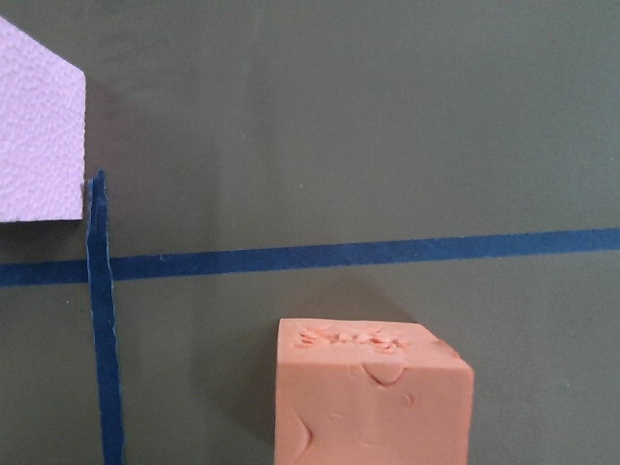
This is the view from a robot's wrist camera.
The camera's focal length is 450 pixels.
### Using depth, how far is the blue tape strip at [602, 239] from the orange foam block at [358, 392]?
Around 14 centimeters

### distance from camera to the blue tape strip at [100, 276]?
Around 19 centimeters

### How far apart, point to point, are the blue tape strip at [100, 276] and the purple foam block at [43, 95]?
Around 8 centimeters

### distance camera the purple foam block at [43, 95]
Around 15 centimeters

